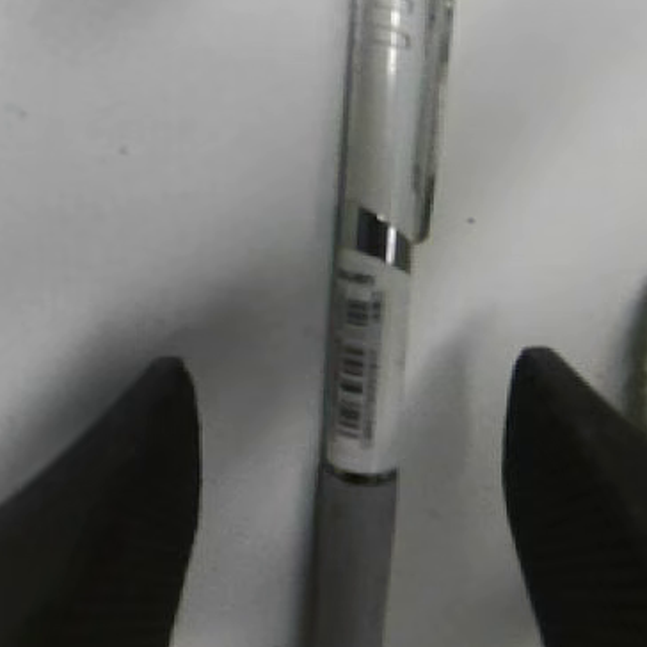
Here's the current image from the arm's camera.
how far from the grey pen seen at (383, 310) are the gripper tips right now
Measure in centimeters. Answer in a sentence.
From the fingertips, the distance to the grey pen seen at (383, 310) comes to 1.8 cm.
